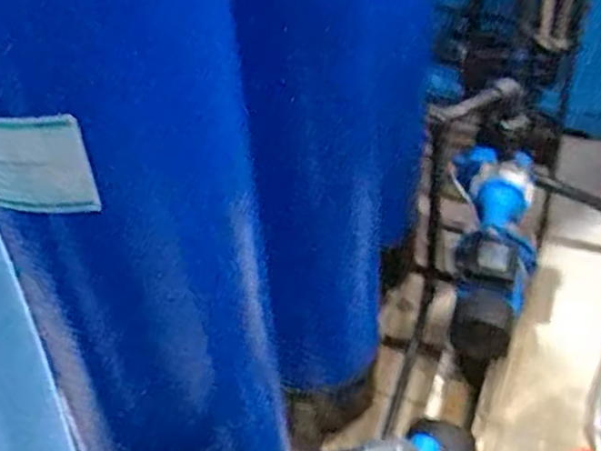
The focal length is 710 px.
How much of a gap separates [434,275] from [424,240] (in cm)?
9.1

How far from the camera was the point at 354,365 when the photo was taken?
123.1 cm

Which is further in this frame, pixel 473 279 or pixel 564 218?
pixel 564 218

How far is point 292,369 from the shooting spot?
3.708 ft

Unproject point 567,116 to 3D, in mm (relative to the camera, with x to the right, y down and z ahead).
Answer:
(657, -267, 1714)

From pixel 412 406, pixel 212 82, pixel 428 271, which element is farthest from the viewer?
pixel 428 271

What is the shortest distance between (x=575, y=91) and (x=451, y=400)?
0.772 metres

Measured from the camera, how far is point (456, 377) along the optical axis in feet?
4.803

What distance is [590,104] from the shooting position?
5.503ft

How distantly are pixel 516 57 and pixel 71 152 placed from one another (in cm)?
128.0

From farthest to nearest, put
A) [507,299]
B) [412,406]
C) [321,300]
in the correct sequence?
[412,406] > [507,299] > [321,300]

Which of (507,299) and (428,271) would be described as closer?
(507,299)

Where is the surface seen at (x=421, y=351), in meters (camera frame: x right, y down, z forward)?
(0.261, 0.272, 1.518)

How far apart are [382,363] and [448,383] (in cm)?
15.2

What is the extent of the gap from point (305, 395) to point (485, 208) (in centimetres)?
51.3

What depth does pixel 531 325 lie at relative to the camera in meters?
1.497

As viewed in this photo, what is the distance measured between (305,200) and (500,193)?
1.667 feet

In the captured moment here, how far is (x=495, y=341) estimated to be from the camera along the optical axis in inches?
52.05

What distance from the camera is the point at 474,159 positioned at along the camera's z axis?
1.377 m

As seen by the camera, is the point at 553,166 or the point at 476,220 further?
the point at 553,166

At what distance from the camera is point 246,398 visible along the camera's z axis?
776mm

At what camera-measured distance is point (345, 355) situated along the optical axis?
1206 millimetres

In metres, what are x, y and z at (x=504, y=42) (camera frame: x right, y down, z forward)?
(0.464, -0.417, 1.593)
